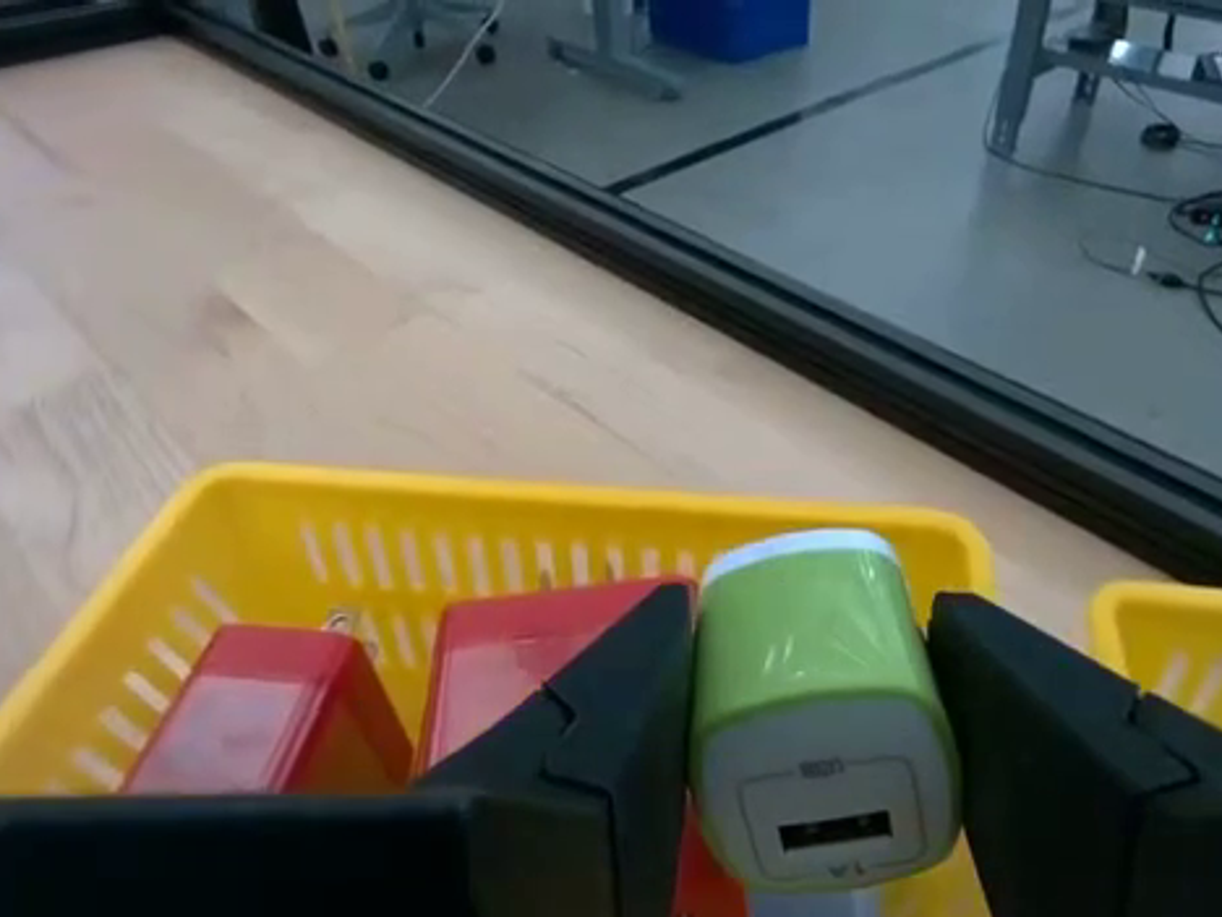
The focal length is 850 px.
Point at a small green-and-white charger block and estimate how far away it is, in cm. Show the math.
Position in the image: (823, 774)
Edges: (766, 542), (852, 886)
Size in the image = √((852 − 766)² + (886 − 542)²) = 355 px
Actual size ≈ 3.9 cm
Distance from the camera = focal length × actual size ÷ size in the image = 850 × 3.9 ÷ 355 = 9.3 cm
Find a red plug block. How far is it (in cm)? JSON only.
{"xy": [280, 727], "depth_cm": 13.2}
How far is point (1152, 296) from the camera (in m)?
1.93
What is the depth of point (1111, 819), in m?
0.06
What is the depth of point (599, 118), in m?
2.76
